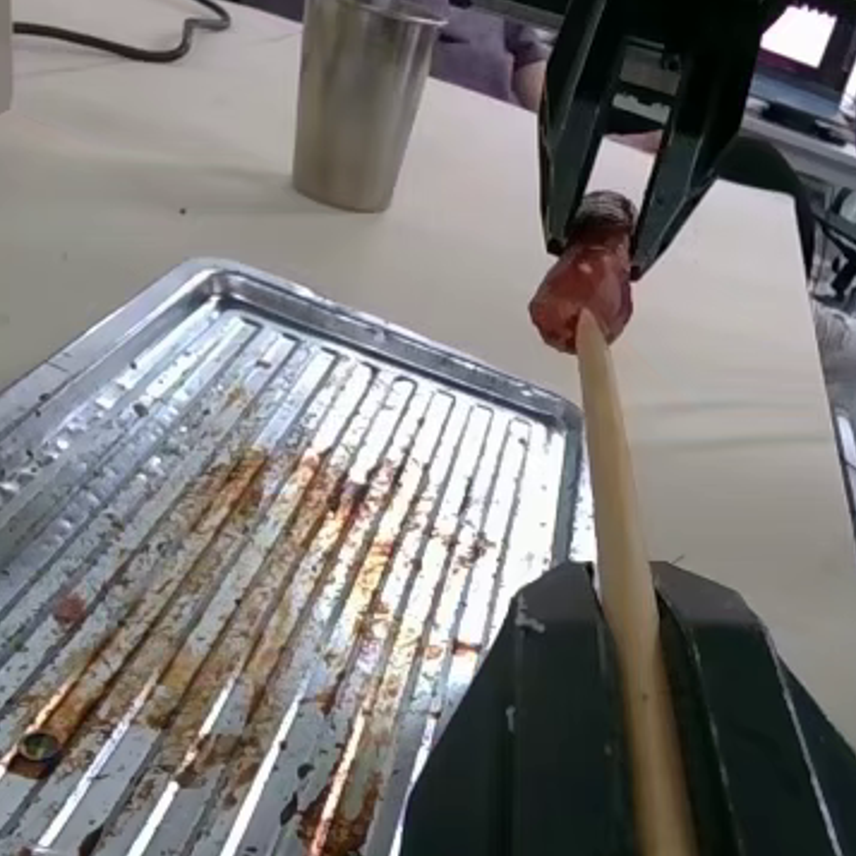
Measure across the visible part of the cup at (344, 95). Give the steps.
True span ≈ 5.3 cm
Endpoints: (299, 82), (414, 116)
Span in the image = √((414 - 299)² + (116 - 82)²) = 120 px
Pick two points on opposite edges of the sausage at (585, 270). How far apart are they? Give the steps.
True span ≈ 1.6 cm
Endpoints: (559, 257), (630, 292)
Span in the image = √((630 - 559)² + (292 - 257)²) = 79 px
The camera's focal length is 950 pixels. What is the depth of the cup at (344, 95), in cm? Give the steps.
Depth = focal length · true span / span in the image = 950 · 5.3 / 120 = 42.0 cm
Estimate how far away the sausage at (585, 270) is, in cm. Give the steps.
Depth = focal length · true span / span in the image = 950 · 1.6 / 79 = 19.2 cm
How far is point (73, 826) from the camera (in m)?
0.144
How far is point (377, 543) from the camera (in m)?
0.229
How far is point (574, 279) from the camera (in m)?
0.181
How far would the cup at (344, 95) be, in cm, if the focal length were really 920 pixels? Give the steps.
Depth = focal length · true span / span in the image = 920 · 5.3 / 120 = 40.6 cm
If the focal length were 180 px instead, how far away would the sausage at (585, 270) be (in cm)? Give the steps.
Depth = focal length · true span / span in the image = 180 · 1.6 / 79 = 3.6 cm
